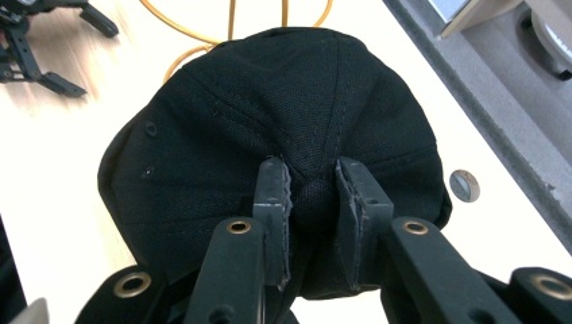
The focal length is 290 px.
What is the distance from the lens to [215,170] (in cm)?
12.9

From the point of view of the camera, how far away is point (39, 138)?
0.320m

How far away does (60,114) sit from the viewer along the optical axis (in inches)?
13.13

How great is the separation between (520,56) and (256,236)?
6.366ft

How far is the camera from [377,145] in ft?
0.417

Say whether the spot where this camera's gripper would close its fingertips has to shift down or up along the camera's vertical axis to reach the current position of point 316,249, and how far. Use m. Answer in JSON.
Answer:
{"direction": "down", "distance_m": 0.026}

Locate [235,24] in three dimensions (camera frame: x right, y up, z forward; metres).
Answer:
(-0.072, 0.202, 0.428)

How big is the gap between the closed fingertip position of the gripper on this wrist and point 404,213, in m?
0.050

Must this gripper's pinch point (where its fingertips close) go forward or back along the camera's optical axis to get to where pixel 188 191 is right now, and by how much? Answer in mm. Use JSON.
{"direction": "forward", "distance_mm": 19}

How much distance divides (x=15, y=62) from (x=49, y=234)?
17.9cm

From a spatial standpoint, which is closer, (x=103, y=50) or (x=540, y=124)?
(x=103, y=50)

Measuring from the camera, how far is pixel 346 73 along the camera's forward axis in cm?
12.6

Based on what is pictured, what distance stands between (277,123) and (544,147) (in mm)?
1666

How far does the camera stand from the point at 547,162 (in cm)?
127.6

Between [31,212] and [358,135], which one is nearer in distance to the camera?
[358,135]

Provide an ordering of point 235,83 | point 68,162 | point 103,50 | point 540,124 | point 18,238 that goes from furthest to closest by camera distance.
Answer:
point 540,124 → point 103,50 → point 68,162 → point 18,238 → point 235,83

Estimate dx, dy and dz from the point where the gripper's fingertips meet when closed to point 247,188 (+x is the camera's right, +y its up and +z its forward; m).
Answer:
(-0.025, -0.003, 0.011)

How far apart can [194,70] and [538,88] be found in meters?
1.852

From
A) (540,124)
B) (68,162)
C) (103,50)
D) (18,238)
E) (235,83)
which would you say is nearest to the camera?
(235,83)

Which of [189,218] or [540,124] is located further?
[540,124]

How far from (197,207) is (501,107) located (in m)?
1.610

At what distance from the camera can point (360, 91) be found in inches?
4.94

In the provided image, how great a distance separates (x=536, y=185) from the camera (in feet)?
4.034

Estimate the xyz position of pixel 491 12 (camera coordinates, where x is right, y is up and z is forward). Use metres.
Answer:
(1.036, 0.750, 1.454)

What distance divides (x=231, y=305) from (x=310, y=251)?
0.071 meters

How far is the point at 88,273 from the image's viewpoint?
0.937 feet

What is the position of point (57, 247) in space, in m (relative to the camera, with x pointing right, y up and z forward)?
(-0.225, -0.084, 0.288)
